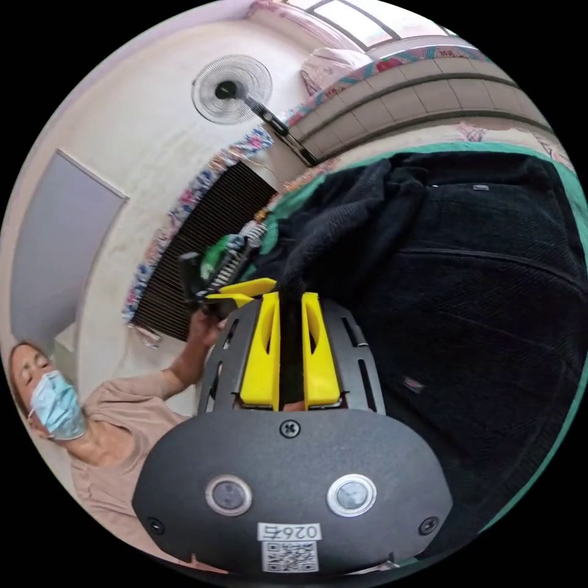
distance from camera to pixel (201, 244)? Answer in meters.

1.087 m

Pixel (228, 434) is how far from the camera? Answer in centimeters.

4.2 cm

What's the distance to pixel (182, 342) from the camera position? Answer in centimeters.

121.8 cm

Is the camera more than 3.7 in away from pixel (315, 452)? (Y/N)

N

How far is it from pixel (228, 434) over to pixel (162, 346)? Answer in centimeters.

151.9 cm

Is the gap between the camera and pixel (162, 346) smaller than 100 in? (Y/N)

Y

